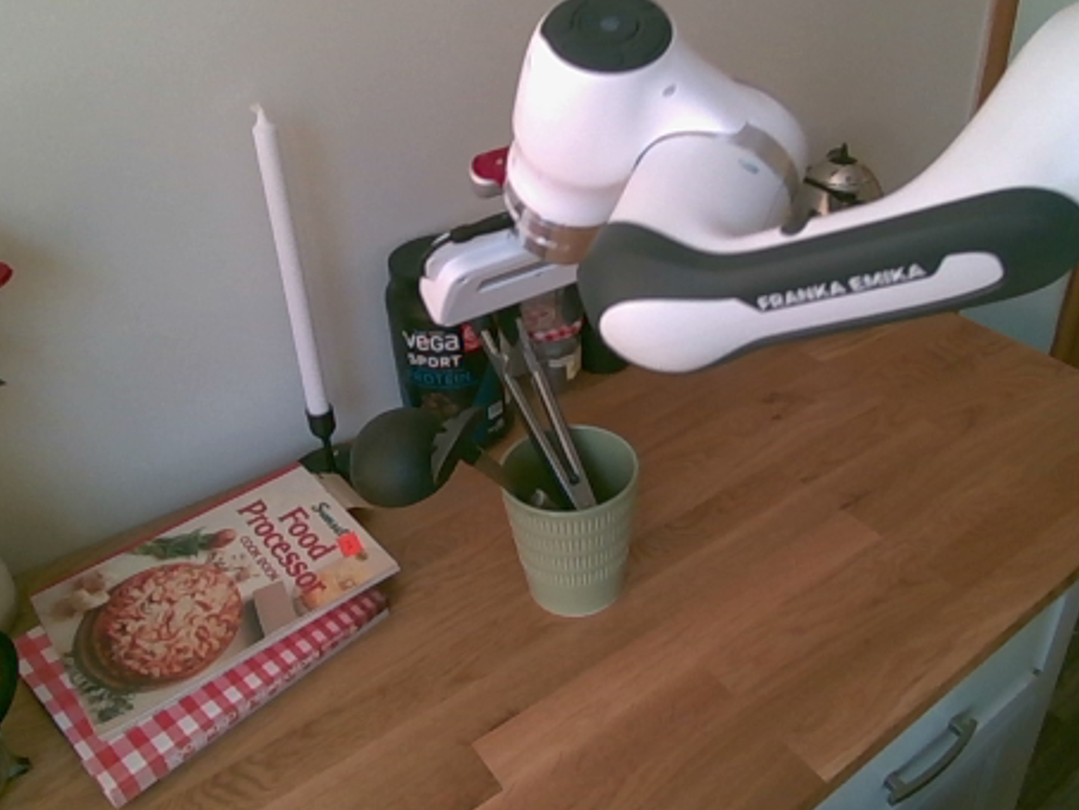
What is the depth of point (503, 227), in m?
0.63
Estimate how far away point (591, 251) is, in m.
0.50
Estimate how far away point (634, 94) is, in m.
0.51
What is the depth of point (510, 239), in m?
0.64
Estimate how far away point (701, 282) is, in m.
0.47
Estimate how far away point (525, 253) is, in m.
0.65
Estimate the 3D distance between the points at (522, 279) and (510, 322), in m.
0.08
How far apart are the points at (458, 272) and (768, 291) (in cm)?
25.0
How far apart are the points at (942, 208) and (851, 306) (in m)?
0.07
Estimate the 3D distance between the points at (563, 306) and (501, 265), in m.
0.17
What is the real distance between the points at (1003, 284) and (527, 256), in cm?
33.1
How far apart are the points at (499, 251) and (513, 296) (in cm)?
6.3
